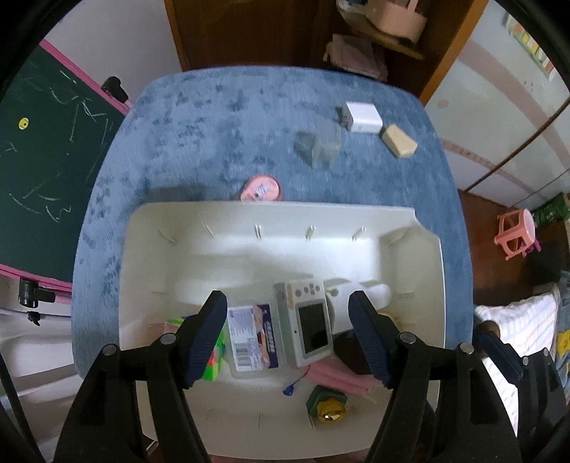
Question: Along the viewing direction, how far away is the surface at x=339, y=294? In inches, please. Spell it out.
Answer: nine inches

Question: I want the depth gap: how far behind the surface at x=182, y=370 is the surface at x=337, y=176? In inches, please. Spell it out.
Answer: nine inches

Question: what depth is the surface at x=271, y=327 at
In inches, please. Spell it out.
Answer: eight inches

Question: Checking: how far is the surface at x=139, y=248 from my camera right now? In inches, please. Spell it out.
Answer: seven inches

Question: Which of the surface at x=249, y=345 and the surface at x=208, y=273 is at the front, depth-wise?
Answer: the surface at x=249, y=345

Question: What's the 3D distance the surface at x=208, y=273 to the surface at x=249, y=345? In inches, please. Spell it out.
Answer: four inches

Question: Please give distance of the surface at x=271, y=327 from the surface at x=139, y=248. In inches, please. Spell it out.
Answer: six inches

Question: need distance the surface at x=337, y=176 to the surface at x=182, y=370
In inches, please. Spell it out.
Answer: eleven inches

